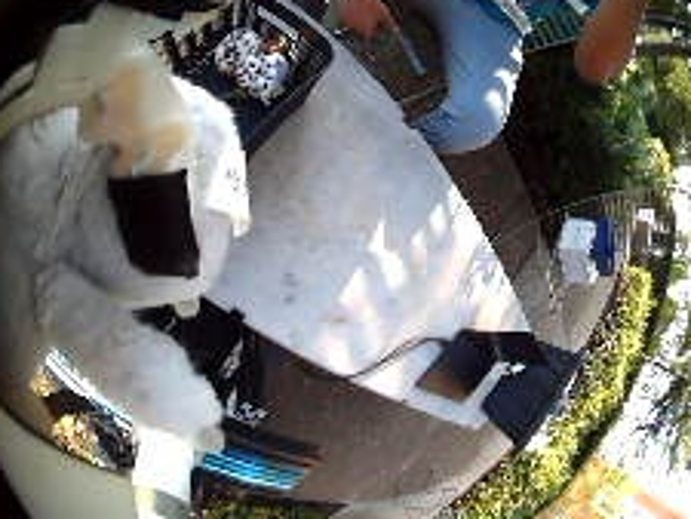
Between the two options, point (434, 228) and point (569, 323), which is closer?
point (434, 228)

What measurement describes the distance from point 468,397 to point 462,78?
111.1 cm

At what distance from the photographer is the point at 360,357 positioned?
0.589 m

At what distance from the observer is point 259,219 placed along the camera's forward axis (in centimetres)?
44.4

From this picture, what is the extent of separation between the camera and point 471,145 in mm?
498

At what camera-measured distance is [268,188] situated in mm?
435

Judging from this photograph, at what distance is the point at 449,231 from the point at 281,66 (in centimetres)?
54.7

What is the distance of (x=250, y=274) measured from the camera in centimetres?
46.4

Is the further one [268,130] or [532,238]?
[532,238]

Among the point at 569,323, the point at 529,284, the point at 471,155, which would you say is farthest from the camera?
the point at 569,323

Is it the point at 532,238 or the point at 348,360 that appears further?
the point at 532,238

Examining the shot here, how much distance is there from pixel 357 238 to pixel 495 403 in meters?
0.990

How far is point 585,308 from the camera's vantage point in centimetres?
217.9

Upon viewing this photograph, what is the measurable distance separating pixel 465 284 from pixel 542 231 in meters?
1.482

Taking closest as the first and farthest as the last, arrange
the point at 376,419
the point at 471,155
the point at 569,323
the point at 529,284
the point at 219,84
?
1. the point at 219,84
2. the point at 471,155
3. the point at 376,419
4. the point at 529,284
5. the point at 569,323

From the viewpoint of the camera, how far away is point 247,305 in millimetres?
477

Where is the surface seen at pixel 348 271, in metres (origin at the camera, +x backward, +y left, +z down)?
(-0.523, -0.006, 0.028)

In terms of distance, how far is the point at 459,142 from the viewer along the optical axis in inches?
20.13

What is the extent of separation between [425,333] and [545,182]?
5.242 feet

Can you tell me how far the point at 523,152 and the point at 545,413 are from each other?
1.608m

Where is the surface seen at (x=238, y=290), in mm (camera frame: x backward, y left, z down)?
(-464, 226, 62)

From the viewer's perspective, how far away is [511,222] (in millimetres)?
1315

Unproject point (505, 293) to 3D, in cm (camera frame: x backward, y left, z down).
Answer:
(-73.5, -59.3, 12.4)
